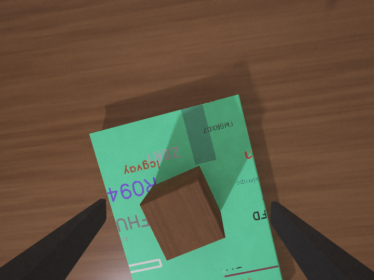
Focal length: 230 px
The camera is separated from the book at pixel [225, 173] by 19 cm.
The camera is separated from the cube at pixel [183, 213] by 15 cm.
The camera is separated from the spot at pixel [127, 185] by 20 cm.
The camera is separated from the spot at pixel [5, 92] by 21 cm.
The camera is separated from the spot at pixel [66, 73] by 21 cm.
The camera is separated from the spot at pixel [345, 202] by 20 cm.
